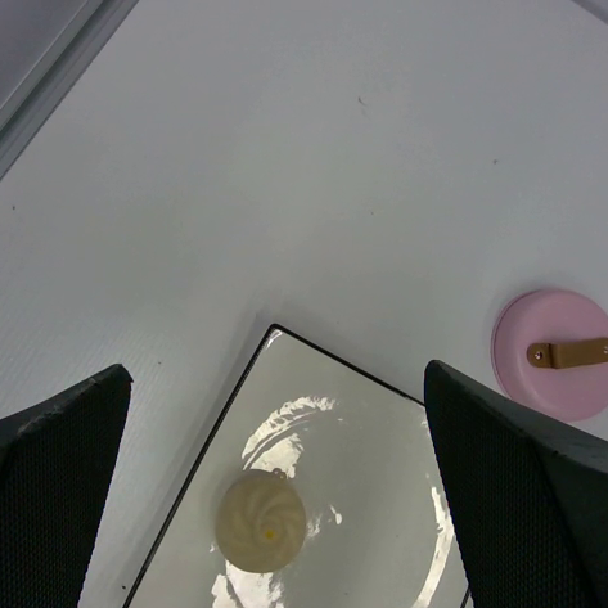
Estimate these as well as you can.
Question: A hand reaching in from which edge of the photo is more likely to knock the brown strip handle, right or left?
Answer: Right

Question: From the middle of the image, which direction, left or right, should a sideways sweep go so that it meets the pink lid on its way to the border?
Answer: Right

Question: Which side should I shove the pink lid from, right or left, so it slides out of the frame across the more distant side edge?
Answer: Right

